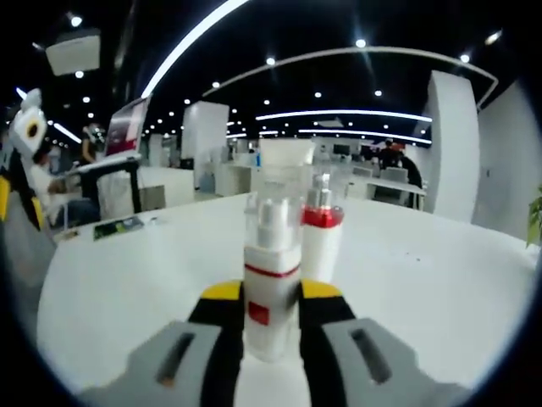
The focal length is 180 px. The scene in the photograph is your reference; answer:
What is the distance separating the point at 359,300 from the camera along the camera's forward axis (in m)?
0.187

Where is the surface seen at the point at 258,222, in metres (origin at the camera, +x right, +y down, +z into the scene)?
(-0.006, 0.010, 0.090)

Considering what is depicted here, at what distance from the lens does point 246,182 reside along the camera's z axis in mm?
4034

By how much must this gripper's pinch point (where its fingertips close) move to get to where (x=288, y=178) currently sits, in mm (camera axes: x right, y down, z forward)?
(4, -77, 35)

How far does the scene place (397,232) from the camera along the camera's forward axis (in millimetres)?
406

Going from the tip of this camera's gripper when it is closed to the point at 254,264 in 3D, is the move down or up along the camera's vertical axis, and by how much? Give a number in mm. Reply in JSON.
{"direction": "up", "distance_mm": 22}

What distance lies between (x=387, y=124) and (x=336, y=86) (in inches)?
100.62

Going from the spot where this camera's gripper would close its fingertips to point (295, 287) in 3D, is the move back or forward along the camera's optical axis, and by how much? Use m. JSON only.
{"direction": "back", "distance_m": 0.034}

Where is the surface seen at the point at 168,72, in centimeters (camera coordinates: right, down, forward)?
(-221.3, -280.3, 258.3)

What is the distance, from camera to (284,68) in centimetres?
288.6

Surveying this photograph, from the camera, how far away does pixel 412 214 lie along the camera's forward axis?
0.583m

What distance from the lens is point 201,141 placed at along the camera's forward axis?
4196 millimetres

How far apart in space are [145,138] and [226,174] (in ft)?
11.364

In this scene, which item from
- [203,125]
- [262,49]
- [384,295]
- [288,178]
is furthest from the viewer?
[203,125]

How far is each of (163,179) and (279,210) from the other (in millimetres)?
2060

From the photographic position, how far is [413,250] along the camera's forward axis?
0.988 feet

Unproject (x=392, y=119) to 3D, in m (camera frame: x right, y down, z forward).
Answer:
(3.851, -2.633, 4.208)

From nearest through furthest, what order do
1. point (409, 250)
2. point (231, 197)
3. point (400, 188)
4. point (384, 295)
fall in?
1. point (384, 295)
2. point (409, 250)
3. point (231, 197)
4. point (400, 188)

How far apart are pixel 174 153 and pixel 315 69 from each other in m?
4.619

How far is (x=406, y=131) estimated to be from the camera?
4.223 m

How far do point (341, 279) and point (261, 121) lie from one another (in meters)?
6.023

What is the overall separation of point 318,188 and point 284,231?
0.062 m

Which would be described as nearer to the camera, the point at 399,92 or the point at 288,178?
the point at 288,178

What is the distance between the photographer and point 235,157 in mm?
3655

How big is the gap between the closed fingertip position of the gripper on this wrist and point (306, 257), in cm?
2.1

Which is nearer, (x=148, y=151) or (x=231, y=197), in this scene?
(x=231, y=197)

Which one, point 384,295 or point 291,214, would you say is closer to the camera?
point 291,214
